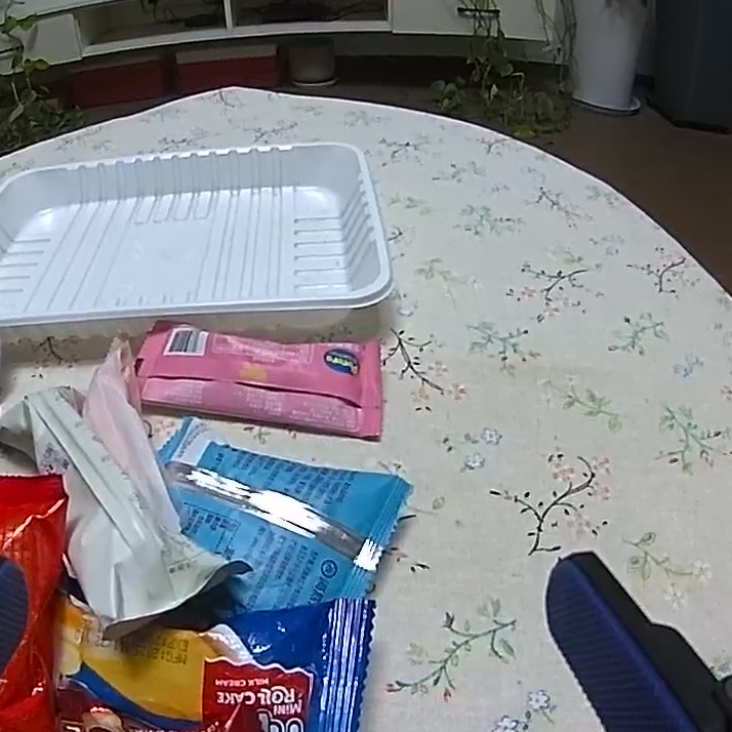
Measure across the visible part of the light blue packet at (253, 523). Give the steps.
Real size ~ 7.7 cm
Endpoints: (176, 502), (379, 559)
Apparent size = sqrt((379 - 176)**2 + (559 - 502)**2) = 211 px
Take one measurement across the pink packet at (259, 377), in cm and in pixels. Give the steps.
Real size ~ 3.8 cm
Endpoints: (256, 421), (263, 340)
Apparent size = sqrt((263 - 256)**2 + (421 - 340)**2) = 81 px
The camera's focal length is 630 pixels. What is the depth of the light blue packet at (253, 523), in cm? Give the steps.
Depth = focal length * real size / apparent size = 630 * 7.7 / 211 = 23.0 cm
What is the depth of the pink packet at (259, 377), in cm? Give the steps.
Depth = focal length * real size / apparent size = 630 * 3.8 / 81 = 29.6 cm
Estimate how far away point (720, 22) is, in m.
1.389
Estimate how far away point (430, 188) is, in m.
0.446
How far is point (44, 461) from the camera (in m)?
0.228
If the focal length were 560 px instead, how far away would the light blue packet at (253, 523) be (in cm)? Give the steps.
Depth = focal length * real size / apparent size = 560 * 7.7 / 211 = 20.4 cm
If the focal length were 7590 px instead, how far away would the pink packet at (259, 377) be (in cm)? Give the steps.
Depth = focal length * real size / apparent size = 7590 * 3.8 / 81 = 356.1 cm
